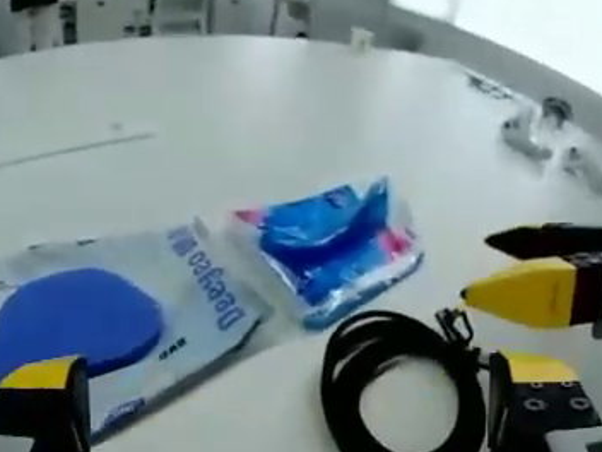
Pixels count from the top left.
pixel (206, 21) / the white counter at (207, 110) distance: 279.8 cm
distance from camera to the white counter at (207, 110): 45.6 cm
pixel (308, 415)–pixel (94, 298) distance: 13.8 cm
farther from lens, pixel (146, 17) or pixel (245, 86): Pixel (146, 17)
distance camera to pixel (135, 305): 19.1 cm
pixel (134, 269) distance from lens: 21.2 cm
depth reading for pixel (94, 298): 18.6 cm
